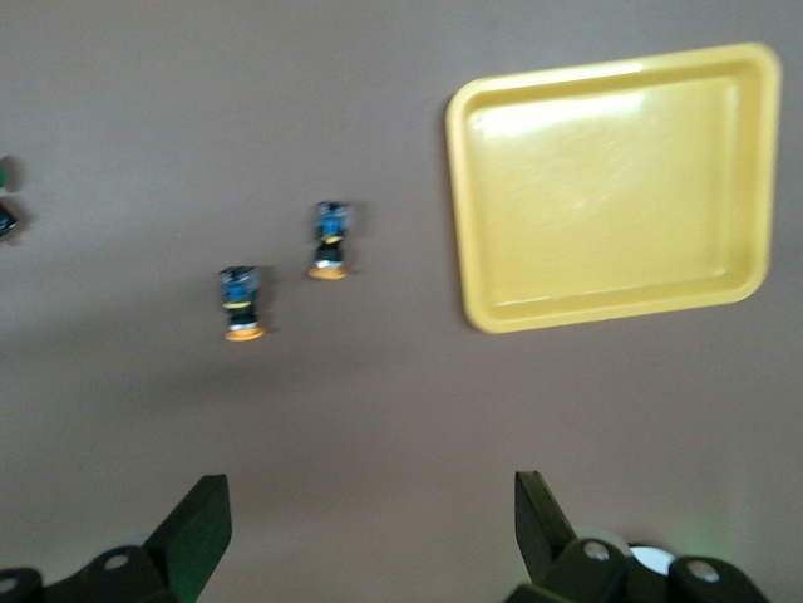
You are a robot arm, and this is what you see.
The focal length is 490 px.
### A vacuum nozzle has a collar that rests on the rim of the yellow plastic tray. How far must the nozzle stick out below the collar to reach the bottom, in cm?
3cm

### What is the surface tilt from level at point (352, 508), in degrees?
0°

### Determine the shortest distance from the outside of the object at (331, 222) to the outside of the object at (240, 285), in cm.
6cm

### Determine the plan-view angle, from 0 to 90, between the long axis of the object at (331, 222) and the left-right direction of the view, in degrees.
86°

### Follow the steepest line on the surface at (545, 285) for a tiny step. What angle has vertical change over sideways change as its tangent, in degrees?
1°

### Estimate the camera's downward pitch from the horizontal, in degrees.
75°

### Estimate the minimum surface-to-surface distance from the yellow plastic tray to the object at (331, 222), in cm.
11cm

